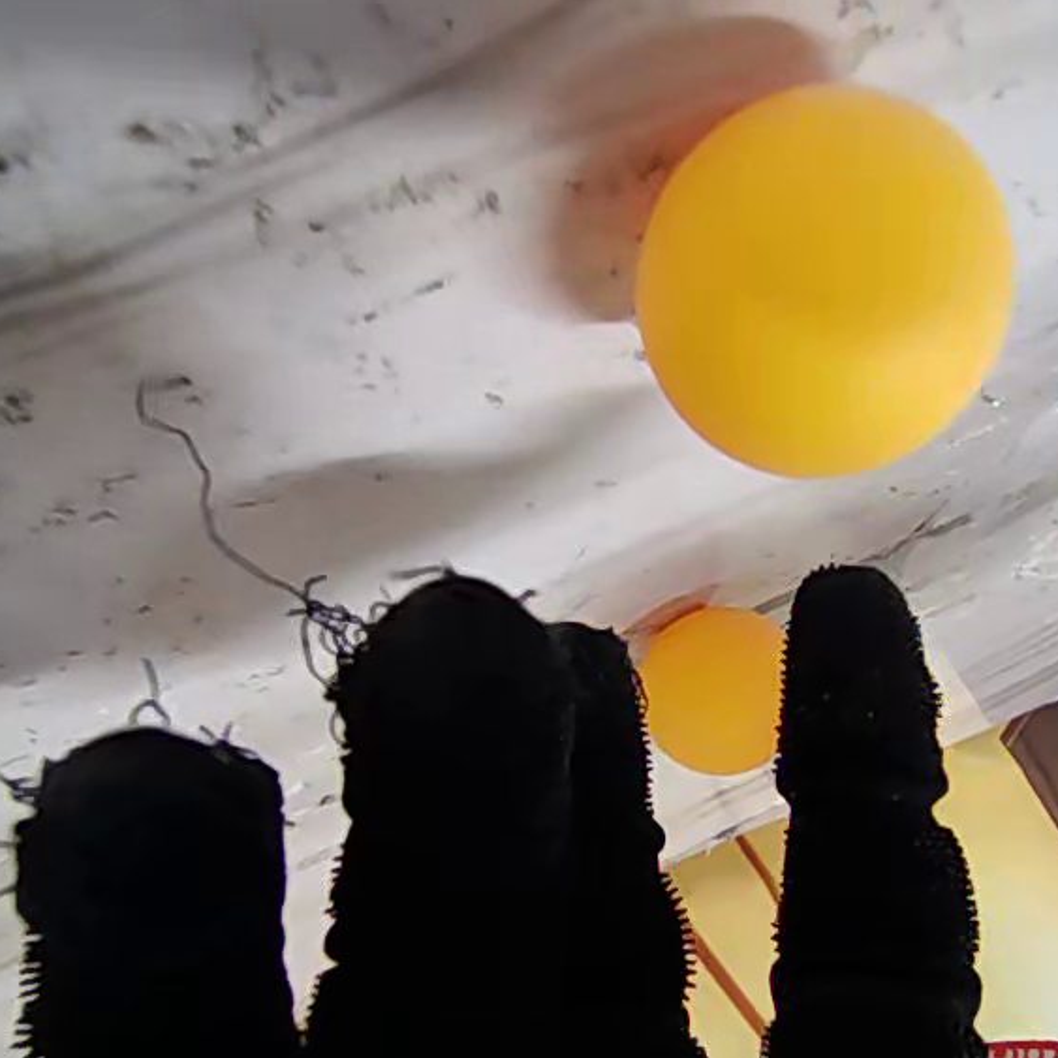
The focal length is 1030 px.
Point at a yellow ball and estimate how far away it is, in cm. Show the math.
Position in the image: (824, 267)
Opposite edges: (645, 237), (1006, 327)
Size in pixels = sqrt((1006 - 645)^2 + (327 - 237)^2) = 372 px
Real size: about 3.7 cm
Distance from the camera = focal length * real size / size in pixels = 1030 * 3.7 / 372 = 10.2 cm
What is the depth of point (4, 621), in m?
0.126
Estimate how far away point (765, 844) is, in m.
0.755
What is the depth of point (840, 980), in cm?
11.6
